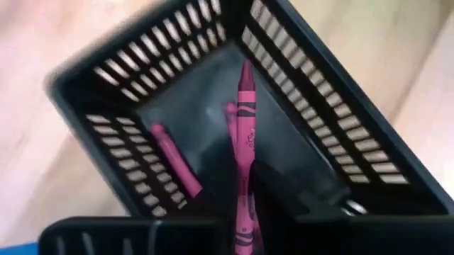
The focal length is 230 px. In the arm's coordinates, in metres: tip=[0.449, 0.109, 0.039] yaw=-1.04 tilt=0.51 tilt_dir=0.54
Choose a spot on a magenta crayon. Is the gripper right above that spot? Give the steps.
Magenta crayon: at (243, 144)
Spot straight below the gripper: (243, 167)
Gap right in the picture ≈ -0.002 m
Gap up in the picture ≈ 0.010 m
Picture right, in the arm's axes = (cos(yaw), sin(yaw)) = (cos(-1.04), sin(-1.04)) = (0.506, -0.862)
Picture up, in the arm's axes = (-sin(yaw), cos(yaw)) = (0.862, 0.506)
Move = gap right * picture right + gap up * picture up = -0.002 * (0.506, -0.862) + 0.010 * (0.862, 0.506) = (0.008, 0.007) m
Target = tip + move = (0.449, 0.109) + (0.008, 0.007) = (0.457, 0.116) m
Length of the move = sqrt(0.008^2 + 0.007^2) = 0.011 m
Lined up (within 0.02 m)? 0.011 < 0.02, so yes
